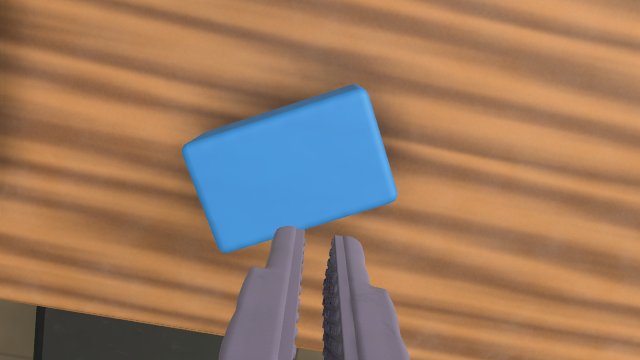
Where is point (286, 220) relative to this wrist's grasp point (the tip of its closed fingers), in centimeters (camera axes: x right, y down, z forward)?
(-2.6, 0.2, 22.9)

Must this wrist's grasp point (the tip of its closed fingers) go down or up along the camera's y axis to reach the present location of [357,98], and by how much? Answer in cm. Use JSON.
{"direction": "up", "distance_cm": 9.6}

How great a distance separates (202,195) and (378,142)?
0.150m

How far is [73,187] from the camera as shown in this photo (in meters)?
0.511

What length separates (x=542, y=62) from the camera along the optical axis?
484 mm

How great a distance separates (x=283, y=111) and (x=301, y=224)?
94 millimetres

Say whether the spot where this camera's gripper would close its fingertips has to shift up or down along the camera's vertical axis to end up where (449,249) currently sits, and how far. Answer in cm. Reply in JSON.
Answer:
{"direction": "down", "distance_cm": 3.8}

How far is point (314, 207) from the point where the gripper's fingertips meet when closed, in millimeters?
226

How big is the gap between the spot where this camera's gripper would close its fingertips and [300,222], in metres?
0.229

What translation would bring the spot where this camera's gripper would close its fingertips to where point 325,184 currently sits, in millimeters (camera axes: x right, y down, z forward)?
(7, -28, 222)

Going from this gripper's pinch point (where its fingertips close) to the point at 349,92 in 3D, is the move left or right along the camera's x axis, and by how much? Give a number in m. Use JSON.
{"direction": "right", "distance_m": 0.026}

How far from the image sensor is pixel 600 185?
510 millimetres

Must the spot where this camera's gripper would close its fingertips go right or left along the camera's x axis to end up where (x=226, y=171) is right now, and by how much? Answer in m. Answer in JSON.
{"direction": "left", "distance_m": 0.074}

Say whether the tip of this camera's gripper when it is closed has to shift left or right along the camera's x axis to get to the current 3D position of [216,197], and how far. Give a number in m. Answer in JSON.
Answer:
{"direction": "left", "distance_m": 0.083}

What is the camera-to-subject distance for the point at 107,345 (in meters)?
1.046

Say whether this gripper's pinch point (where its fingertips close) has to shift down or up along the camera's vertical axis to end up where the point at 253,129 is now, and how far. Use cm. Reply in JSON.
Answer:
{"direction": "up", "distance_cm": 7.2}

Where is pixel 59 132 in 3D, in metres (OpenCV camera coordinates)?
(-0.249, -0.045, 0.499)

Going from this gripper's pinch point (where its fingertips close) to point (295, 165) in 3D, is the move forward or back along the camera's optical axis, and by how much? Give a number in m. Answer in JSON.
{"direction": "forward", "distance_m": 0.218}

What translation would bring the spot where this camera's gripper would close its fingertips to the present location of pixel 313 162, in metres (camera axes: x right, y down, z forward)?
(-0.003, -0.046, 0.218)

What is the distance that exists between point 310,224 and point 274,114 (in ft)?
0.314
